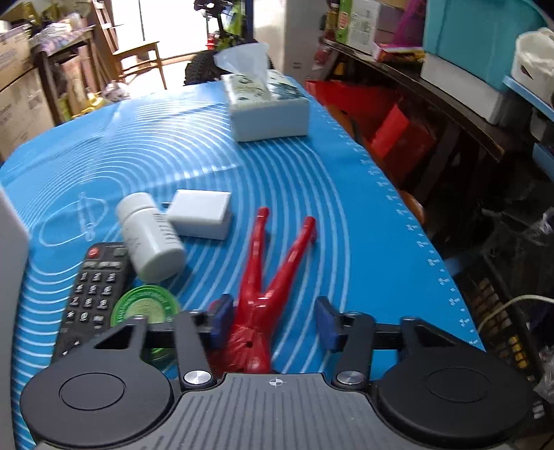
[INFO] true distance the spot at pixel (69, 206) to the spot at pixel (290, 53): 1.313 m
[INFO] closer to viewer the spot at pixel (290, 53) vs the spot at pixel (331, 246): the spot at pixel (331, 246)
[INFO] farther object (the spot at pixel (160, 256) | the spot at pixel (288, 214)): the spot at pixel (288, 214)
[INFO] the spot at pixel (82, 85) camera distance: 1.022 m
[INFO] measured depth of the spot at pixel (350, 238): 0.207 m
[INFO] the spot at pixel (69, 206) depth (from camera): 0.226 m
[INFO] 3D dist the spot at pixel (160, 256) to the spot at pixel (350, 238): 0.145 m
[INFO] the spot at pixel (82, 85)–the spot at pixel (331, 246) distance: 1.778 m
